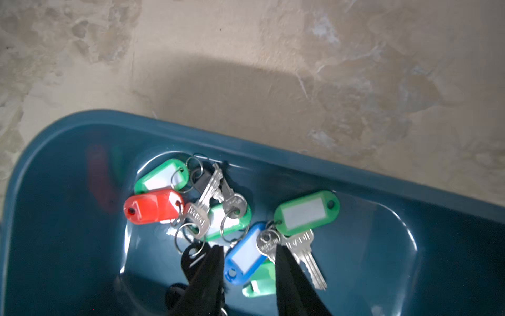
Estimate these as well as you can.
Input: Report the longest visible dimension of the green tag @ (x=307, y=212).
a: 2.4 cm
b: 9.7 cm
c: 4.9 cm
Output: c: 4.9 cm
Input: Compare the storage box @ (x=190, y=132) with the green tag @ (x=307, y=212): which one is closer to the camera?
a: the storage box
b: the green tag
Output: a: the storage box
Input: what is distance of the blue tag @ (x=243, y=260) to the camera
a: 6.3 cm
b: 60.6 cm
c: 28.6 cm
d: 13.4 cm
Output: d: 13.4 cm
